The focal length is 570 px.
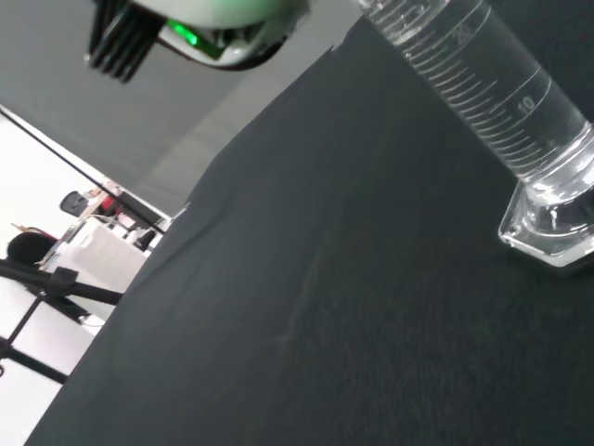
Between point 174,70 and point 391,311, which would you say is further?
point 174,70

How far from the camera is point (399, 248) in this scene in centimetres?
26.3

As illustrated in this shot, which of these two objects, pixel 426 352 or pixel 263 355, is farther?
pixel 263 355

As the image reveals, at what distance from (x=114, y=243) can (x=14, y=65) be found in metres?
1.145

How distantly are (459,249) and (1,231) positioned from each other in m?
6.810

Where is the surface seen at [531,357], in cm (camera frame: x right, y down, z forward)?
(6.5, 3.8, 16.1)

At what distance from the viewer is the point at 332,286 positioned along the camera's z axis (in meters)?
0.290

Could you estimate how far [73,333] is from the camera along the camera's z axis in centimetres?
290.6

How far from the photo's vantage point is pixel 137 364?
48.3cm

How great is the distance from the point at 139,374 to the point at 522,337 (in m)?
0.359

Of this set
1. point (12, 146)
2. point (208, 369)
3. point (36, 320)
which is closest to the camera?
point (208, 369)

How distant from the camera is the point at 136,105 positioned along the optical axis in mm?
1956

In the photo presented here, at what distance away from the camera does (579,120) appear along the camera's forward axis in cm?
16.9

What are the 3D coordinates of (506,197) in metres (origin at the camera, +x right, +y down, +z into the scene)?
(0.081, -0.010, 0.223)

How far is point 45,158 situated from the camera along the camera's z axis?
6.638 meters

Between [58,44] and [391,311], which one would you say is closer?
[391,311]

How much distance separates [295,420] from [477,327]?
90mm

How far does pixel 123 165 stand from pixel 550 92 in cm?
223.8

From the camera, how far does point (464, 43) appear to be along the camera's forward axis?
6.07 inches

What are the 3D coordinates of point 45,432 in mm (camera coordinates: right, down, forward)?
(-259, 214, 586)

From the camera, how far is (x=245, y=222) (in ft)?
1.716

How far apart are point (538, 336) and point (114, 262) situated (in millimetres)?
2767

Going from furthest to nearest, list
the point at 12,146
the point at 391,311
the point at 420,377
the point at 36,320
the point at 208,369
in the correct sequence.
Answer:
the point at 12,146 > the point at 36,320 > the point at 208,369 > the point at 391,311 > the point at 420,377
